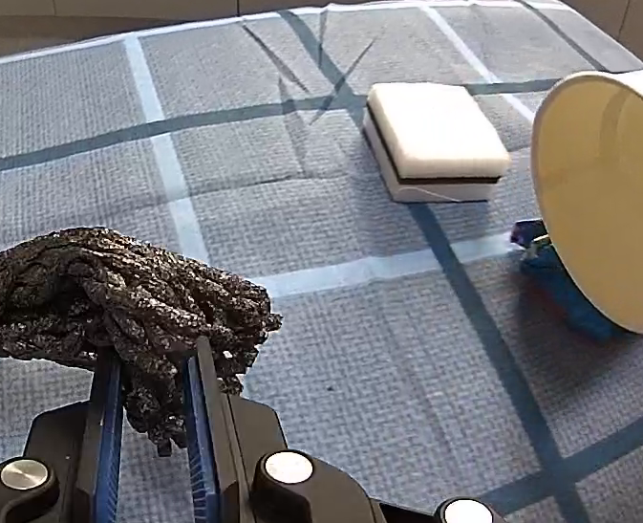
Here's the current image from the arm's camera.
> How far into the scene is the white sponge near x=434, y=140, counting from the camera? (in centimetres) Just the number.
25.7
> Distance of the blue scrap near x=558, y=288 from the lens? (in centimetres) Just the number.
23.6
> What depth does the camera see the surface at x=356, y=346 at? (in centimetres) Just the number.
21.7
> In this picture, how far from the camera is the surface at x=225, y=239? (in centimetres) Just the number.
23.8
